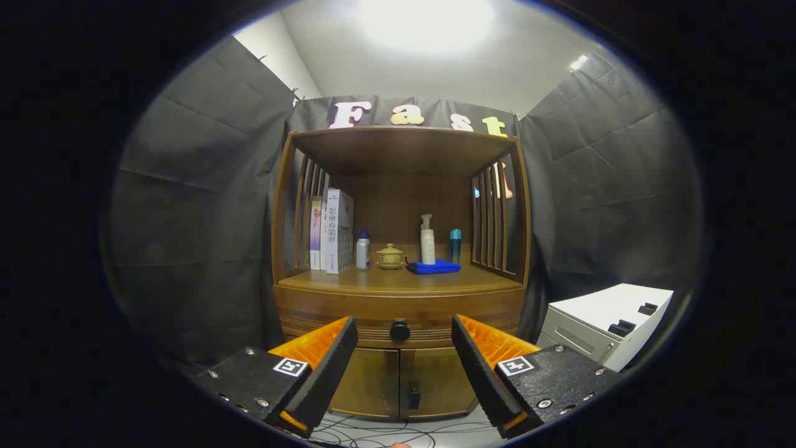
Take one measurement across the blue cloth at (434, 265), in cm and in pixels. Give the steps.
Real size ≈ 15.4 cm
Endpoints: (407, 268), (459, 264)
Apparent size = √((459 - 407)² + (268 - 264)²) = 52 px
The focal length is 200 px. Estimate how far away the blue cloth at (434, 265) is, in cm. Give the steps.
Distance = focal length · real size / apparent size = 200 · 15.4 / 52 = 59.2 cm
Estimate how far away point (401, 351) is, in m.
0.353
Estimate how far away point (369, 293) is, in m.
0.378
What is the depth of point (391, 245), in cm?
63.7
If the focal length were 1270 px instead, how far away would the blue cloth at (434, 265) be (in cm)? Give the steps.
Distance = focal length · real size / apparent size = 1270 · 15.4 / 52 = 376.1 cm
